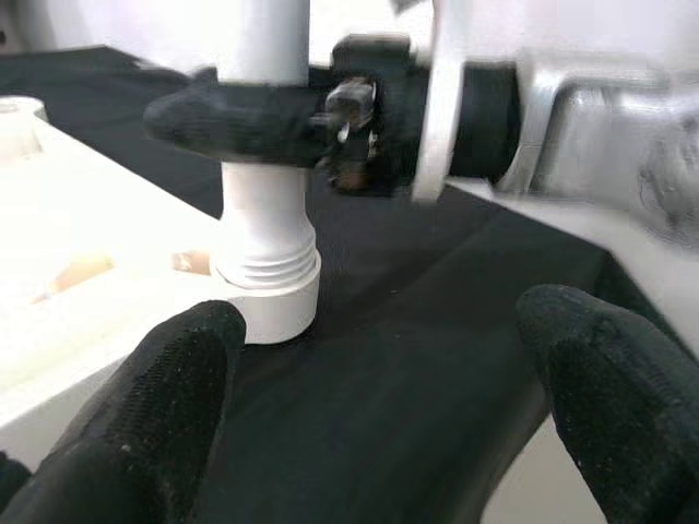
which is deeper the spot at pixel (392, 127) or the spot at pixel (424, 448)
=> The spot at pixel (424, 448).
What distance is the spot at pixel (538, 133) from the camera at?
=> 143mm.
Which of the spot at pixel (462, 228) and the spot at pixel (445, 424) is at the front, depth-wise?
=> The spot at pixel (445, 424).
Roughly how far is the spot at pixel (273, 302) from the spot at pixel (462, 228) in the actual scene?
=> 218mm.
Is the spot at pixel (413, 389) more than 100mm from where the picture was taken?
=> Yes.
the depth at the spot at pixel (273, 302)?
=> 225mm.
